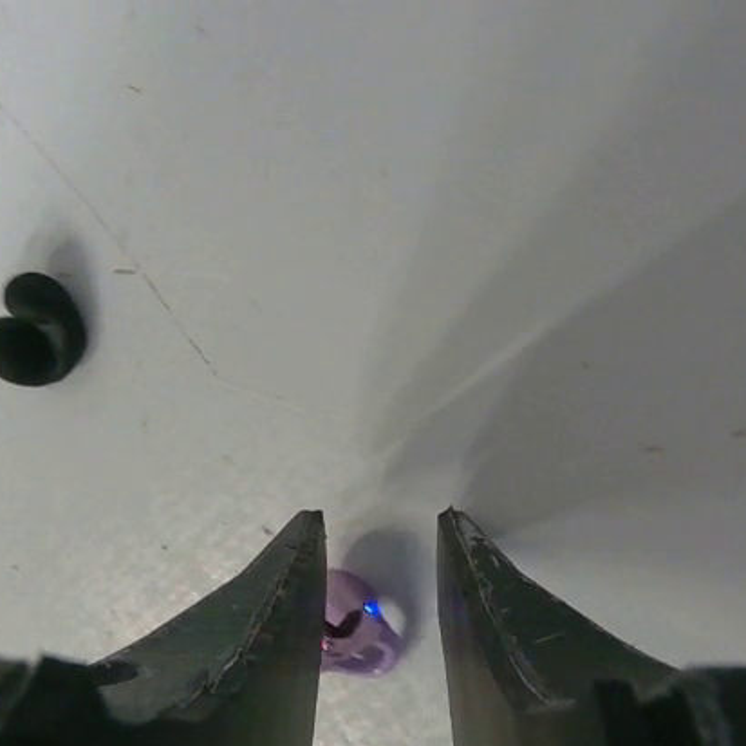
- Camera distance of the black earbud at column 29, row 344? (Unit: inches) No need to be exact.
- 7 inches
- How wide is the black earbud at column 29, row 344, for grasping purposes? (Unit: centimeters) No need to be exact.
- 2 centimeters
